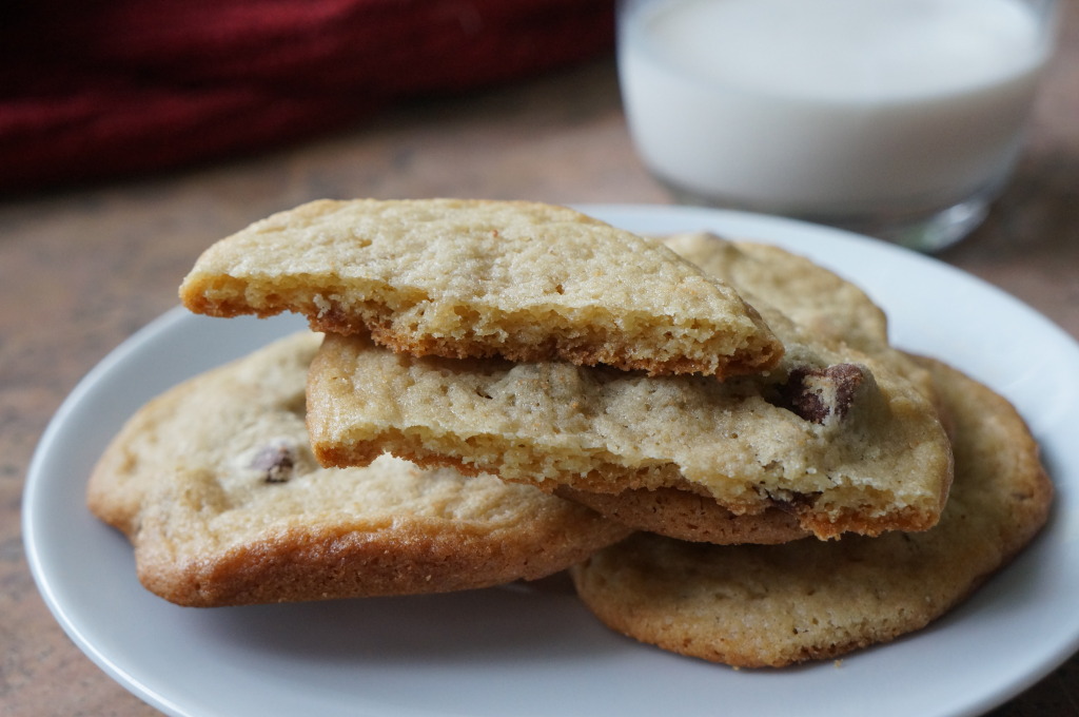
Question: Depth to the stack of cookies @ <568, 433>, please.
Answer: ~202 millimetres

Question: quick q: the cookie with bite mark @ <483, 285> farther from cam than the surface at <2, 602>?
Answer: no

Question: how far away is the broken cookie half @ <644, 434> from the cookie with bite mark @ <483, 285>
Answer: ~26 millimetres

